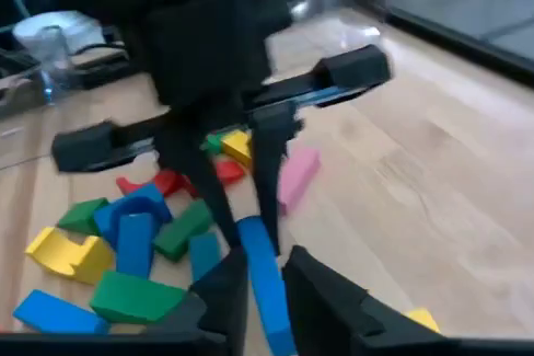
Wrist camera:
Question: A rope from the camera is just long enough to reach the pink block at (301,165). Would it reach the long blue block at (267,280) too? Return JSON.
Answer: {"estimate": "yes"}

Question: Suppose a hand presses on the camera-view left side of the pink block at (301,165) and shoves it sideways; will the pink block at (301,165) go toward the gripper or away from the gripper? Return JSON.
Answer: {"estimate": "away from the gripper"}

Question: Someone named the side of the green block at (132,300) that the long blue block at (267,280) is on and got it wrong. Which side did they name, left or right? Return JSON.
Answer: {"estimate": "left"}

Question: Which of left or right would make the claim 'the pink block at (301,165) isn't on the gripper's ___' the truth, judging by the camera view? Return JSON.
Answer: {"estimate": "left"}

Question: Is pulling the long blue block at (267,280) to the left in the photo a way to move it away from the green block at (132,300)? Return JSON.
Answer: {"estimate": "no"}

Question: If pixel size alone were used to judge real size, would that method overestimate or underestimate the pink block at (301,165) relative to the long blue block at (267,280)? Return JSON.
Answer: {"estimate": "underestimate"}

